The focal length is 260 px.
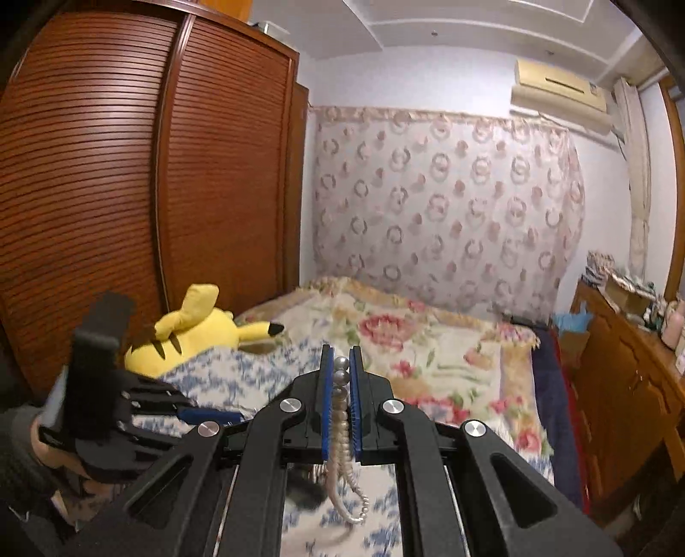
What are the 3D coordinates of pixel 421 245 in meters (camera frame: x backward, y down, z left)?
(-2.041, -0.353, -0.643)

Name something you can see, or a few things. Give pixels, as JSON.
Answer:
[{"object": "slatted wooden wardrobe", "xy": [107, 172]}, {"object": "twisted pearl necklace", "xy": [343, 433]}]

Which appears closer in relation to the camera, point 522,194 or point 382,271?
point 522,194

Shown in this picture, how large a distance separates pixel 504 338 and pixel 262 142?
60.61 inches

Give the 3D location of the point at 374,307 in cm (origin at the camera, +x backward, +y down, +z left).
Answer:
(-141.6, 10.0, -18.1)

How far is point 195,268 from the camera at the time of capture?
3.159ft

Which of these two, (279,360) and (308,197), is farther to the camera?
(308,197)

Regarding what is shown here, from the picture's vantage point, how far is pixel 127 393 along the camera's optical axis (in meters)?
0.151

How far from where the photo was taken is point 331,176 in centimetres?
220.1

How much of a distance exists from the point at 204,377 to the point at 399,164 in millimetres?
2026

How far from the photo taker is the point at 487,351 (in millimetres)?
1034

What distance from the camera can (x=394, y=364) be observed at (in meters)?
0.953

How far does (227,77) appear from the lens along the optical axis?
773 millimetres

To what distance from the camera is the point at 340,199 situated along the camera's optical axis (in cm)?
222.6

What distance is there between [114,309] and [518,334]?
1.490 m

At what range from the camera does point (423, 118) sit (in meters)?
1.708

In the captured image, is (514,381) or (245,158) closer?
(514,381)

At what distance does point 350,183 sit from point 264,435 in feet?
7.515
